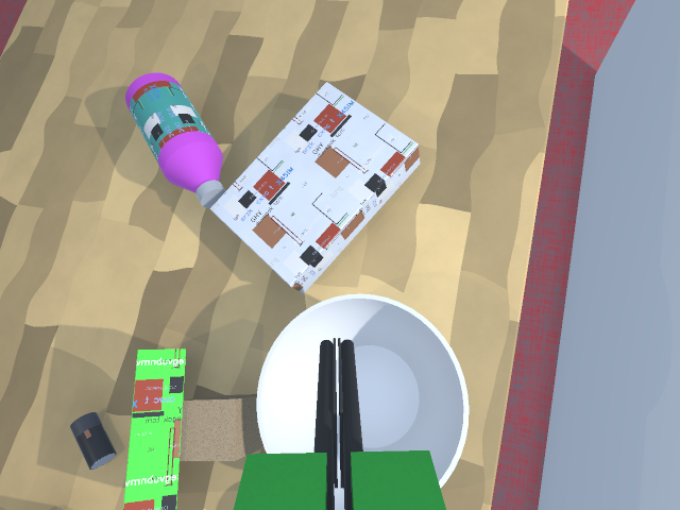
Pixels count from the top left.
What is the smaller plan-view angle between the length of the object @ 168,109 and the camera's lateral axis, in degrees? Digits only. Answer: 57
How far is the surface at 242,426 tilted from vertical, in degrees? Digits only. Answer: 0
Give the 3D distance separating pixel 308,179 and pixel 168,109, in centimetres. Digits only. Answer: 18.3
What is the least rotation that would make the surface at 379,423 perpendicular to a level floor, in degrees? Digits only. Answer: 90
